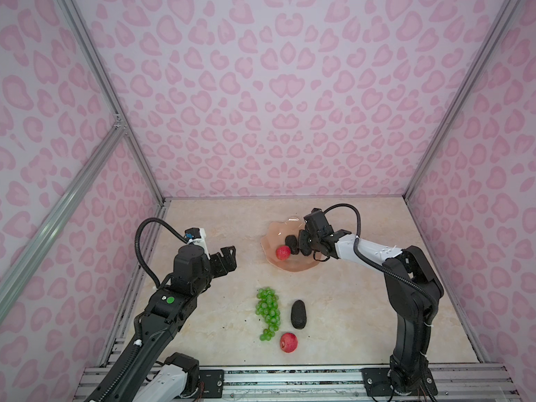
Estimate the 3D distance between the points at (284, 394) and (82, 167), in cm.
88.9
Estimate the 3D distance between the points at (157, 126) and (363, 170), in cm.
87.2
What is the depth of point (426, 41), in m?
0.787
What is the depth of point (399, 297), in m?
0.531
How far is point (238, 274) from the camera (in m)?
0.987
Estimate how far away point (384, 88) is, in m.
0.892
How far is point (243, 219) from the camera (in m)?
1.156
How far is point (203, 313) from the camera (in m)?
0.891
